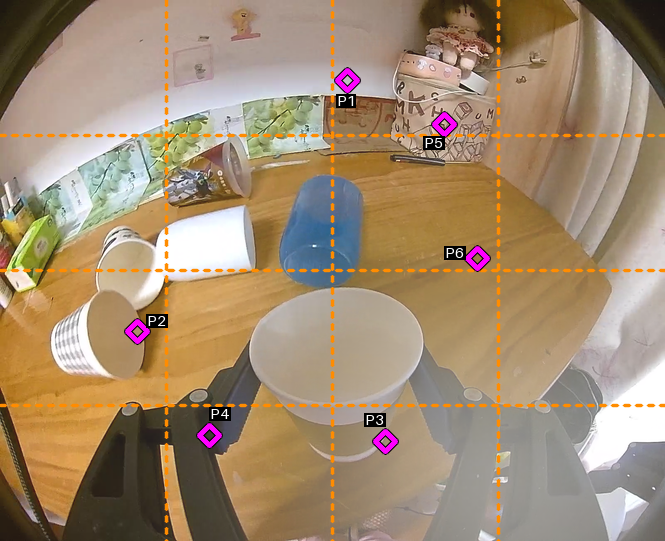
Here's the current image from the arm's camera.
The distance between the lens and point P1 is sixteen inches.
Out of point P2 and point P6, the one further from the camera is point P6.
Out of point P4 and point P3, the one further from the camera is point P3.
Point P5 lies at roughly fifteen inches from the camera.
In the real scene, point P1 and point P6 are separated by sixteen inches, point to point.
